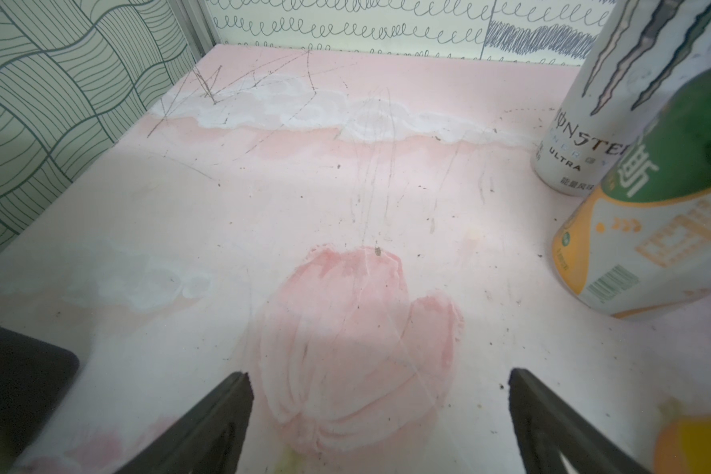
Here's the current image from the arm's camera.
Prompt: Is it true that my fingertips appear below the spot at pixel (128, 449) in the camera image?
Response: No

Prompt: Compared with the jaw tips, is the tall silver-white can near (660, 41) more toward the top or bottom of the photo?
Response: Top

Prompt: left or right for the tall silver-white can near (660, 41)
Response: Right

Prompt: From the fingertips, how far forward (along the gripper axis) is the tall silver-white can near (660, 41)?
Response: 9.3cm

